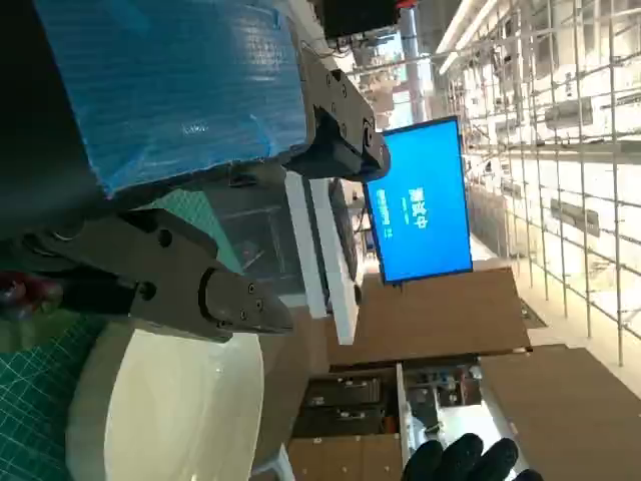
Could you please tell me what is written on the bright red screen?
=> The lit screen is actually blue rather than red, and it shows some white text.
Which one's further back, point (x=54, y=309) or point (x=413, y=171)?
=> From the camera's viewpoint, the farther of point (x=54, y=309) and point (x=413, y=171) is point (x=413, y=171).
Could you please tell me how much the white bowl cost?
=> Sorry, the photo can't show that.
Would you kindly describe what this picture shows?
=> A dark gripper partly covered with blue tape is seen close up in a sideways view of an indoor workspace, with a white bowl, a green gridded mat, a lit display, brown cabinets and a wire rack.
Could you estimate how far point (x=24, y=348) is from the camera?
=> Point (x=24, y=348) has a depth from the camera of 9.2 in.
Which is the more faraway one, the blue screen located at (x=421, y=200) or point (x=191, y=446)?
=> Between point (x=191, y=446) and the blue screen located at (x=421, y=200), the one that lies farther from the camera is the blue screen located at (x=421, y=200).
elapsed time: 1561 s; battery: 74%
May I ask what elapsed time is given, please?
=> The elapsed time given is 1561 s.
